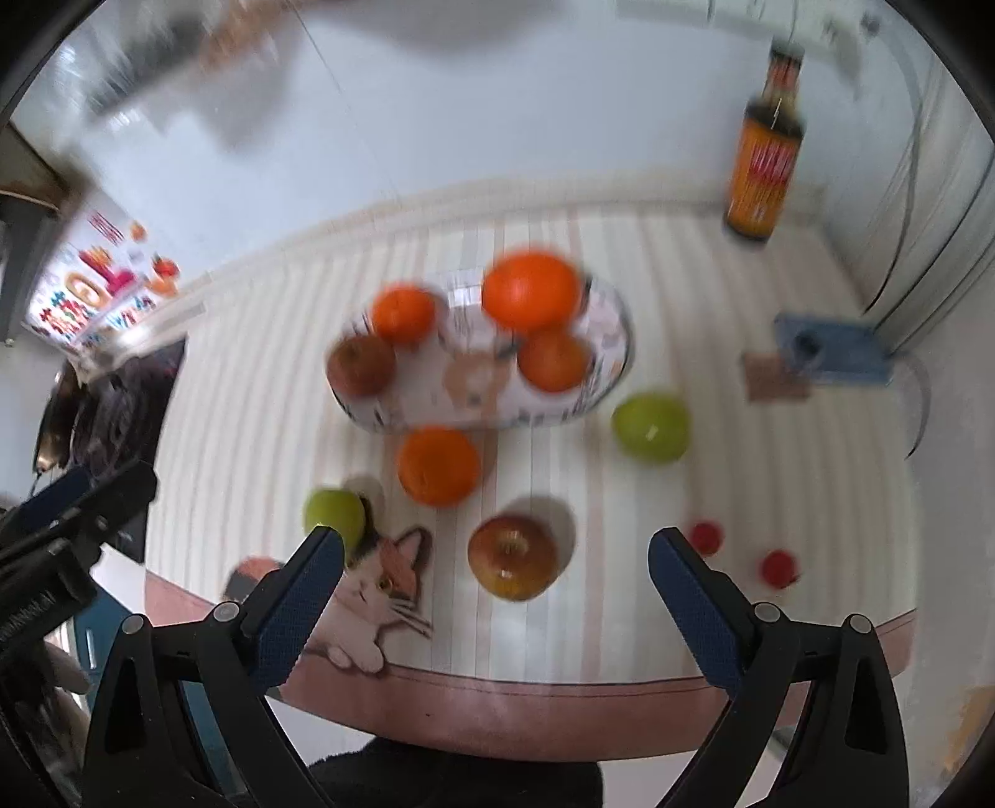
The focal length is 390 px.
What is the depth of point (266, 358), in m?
0.432
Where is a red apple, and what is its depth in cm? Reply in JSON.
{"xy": [513, 557], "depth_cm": 24.0}
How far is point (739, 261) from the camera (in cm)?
33.7
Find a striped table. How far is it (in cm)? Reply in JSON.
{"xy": [560, 634], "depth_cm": 26.3}
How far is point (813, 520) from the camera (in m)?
0.240
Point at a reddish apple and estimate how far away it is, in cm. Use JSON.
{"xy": [361, 365], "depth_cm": 30.7}
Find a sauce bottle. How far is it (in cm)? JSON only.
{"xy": [763, 168], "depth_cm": 24.2}
